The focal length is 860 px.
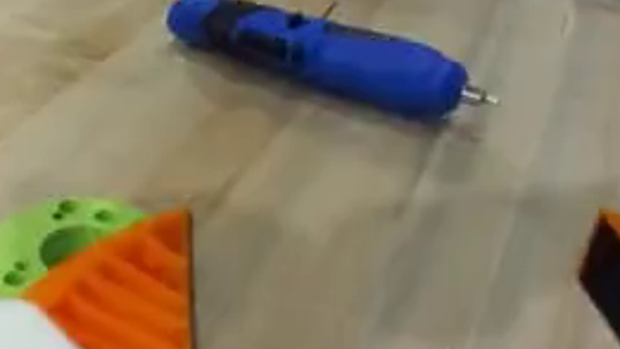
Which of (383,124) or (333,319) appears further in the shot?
(383,124)

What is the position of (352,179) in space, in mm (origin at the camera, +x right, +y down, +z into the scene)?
(24, 3, 513)

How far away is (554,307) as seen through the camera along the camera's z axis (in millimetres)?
448

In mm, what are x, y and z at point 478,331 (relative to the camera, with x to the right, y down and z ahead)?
(79, 74, 423)

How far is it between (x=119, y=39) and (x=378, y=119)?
0.196 m

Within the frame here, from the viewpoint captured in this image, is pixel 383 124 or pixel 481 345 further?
pixel 383 124

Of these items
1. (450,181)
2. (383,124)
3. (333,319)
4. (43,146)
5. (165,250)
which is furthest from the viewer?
(383,124)

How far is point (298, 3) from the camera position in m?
0.713

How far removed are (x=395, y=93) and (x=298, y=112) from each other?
0.205 feet

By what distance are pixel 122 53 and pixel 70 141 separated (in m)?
0.120

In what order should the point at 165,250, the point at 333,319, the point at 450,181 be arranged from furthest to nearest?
the point at 450,181 → the point at 333,319 → the point at 165,250

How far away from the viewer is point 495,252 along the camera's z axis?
477 millimetres

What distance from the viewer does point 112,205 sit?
0.421 m

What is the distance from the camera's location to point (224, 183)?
0.487 metres

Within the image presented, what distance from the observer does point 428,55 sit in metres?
0.563

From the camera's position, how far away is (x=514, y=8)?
2.512 ft

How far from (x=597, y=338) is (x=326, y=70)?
0.783ft

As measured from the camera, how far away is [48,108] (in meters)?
0.525

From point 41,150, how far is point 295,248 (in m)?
0.160

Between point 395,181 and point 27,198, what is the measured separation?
8.34 inches

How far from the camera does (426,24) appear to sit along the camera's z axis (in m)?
0.712

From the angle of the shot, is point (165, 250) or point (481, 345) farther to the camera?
point (481, 345)

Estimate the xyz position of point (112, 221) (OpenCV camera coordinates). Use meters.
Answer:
(-0.096, 0.023, 0.410)
